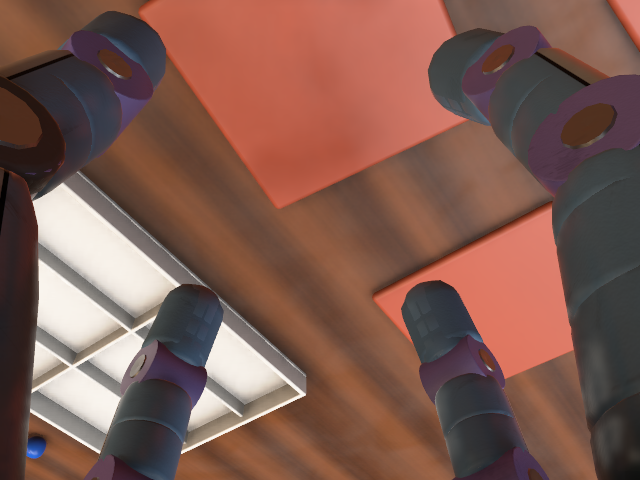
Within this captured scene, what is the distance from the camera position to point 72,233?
294mm

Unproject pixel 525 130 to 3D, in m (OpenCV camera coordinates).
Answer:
(0.038, -0.020, 0.104)

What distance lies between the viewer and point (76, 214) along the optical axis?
28.7cm

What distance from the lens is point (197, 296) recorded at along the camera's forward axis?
194mm

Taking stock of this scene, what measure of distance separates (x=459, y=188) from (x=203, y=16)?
0.472 feet

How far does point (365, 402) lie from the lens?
1.259ft

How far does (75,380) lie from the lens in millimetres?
362

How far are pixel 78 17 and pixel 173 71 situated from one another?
0.04 metres

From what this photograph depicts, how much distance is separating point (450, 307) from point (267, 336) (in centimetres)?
17.5

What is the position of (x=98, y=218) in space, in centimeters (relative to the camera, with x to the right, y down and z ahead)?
(-10.6, -1.0, 27.1)

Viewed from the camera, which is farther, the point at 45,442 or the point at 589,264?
the point at 45,442

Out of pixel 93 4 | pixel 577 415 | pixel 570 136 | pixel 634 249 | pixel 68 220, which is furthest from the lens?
pixel 577 415

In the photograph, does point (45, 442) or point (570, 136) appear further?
point (45, 442)

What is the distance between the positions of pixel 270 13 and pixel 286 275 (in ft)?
0.47

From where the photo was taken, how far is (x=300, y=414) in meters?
0.39

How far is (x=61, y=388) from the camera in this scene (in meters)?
0.37

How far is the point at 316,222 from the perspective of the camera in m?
0.29

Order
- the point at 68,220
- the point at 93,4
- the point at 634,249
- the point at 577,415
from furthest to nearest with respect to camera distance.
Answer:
the point at 577,415 > the point at 68,220 > the point at 93,4 > the point at 634,249

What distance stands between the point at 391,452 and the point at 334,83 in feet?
0.94

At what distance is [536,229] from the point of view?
0.29 m

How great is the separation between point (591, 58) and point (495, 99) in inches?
6.27

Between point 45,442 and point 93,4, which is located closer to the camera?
point 93,4

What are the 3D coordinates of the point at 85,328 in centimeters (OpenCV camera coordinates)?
(-13.8, 5.2, 33.4)
